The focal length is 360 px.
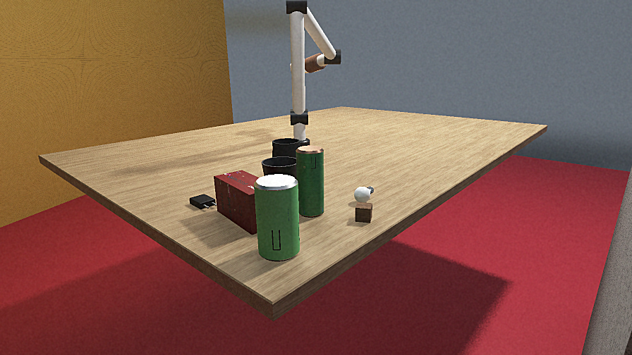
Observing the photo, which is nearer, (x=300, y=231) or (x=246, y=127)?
(x=300, y=231)

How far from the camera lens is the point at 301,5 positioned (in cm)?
100.2

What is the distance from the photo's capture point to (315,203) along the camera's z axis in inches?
27.12

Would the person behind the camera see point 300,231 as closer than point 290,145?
Yes

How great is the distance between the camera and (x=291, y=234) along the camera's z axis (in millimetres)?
540

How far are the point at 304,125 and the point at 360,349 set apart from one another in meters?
0.99

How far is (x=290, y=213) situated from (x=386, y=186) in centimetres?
40.0

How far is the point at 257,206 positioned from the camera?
53.2 centimetres

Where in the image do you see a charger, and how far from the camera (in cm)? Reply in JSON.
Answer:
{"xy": [202, 201], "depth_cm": 74.8}

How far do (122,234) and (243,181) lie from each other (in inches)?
91.45

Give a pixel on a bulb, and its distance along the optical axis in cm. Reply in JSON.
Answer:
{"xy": [363, 194], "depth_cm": 75.0}

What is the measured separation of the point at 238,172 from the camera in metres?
0.73

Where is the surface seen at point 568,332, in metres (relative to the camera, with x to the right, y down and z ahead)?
(1.134, 0.697, 1.611)

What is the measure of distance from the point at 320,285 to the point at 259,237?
0.385 feet

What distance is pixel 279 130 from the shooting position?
5.185 feet

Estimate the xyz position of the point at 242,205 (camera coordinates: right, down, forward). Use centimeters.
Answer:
(-12.9, 4.9, 63.4)

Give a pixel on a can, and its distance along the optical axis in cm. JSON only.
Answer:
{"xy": [277, 217], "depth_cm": 52.1}

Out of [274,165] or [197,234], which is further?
[274,165]

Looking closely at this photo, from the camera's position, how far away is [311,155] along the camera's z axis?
2.157 feet

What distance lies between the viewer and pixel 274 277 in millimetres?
507
